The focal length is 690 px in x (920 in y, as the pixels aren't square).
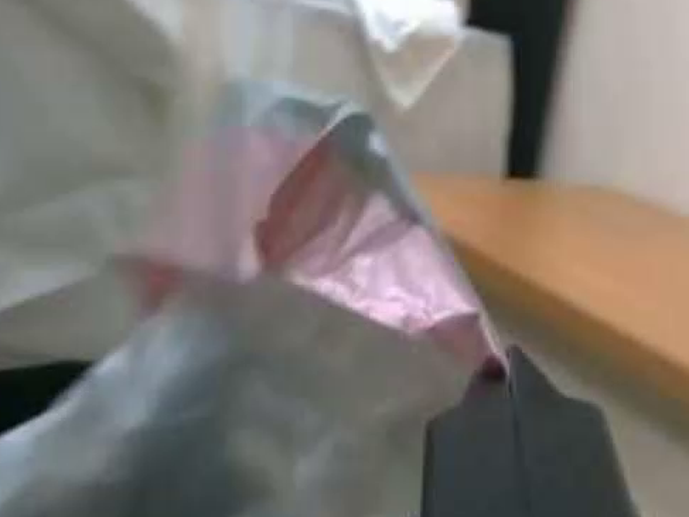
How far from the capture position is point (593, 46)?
0.69 m

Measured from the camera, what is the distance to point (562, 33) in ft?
2.35

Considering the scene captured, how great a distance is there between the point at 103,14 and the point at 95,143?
0.191 feet

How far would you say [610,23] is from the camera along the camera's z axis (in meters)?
0.67

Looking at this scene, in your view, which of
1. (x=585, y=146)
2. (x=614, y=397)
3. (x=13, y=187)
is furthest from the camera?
(x=585, y=146)

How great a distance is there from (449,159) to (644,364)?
370 mm

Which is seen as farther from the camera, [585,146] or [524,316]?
[585,146]

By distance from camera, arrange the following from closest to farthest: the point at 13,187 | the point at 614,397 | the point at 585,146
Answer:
the point at 614,397
the point at 13,187
the point at 585,146

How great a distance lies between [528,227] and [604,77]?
1.021 feet

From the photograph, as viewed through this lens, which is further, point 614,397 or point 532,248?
point 532,248

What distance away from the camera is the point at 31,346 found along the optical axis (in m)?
0.42

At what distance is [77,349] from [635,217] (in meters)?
0.42

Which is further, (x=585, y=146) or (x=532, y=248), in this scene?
(x=585, y=146)

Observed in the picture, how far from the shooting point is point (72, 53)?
0.38 meters

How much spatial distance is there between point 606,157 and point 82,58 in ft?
1.63

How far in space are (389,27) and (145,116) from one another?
230 mm

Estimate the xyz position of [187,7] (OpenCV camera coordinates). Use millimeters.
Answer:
(-76, -93, 366)

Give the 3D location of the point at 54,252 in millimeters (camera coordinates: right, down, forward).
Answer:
(-153, -1, 399)

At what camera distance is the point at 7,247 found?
0.39 meters

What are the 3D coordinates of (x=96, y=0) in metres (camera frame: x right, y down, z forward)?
(-0.112, -0.089, 0.347)

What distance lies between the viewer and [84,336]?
44.3 cm

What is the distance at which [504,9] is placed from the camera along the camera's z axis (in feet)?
2.28

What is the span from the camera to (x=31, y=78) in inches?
14.71
